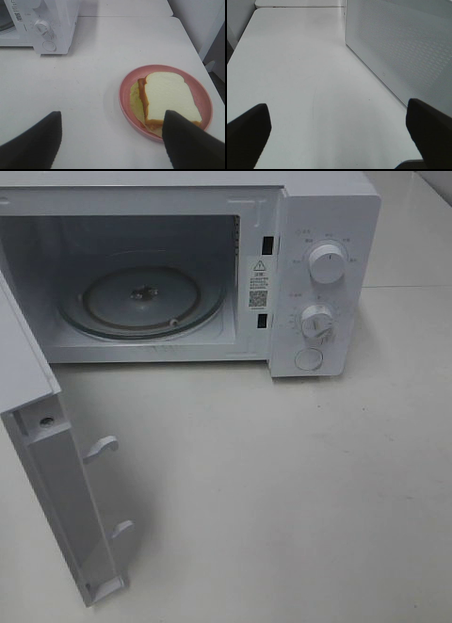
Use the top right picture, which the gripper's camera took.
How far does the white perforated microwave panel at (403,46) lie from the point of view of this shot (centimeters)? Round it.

Somewhere near 33 centimeters.

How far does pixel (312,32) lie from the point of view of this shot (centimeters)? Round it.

Somewhere near 59 centimeters.

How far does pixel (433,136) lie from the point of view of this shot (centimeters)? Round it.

Somewhere near 9 centimeters.

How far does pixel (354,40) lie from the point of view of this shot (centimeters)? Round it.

Somewhere near 49 centimeters.

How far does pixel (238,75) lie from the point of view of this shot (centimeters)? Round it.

Somewhere near 47 centimeters.

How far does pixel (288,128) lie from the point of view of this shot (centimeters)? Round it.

Somewhere near 37 centimeters.

